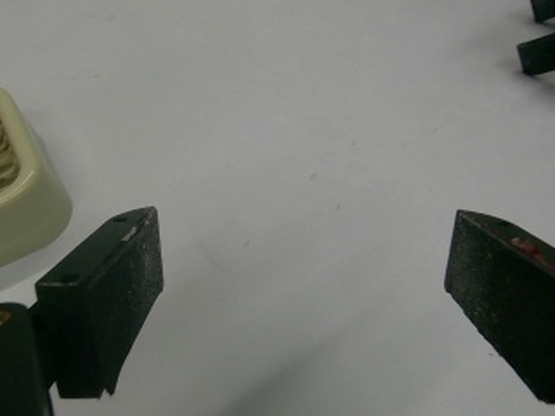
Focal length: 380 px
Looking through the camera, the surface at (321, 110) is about 23.2 centimeters away.
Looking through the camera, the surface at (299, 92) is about 24.0 centimeters away.
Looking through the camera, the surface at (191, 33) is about 26.8 centimeters away.
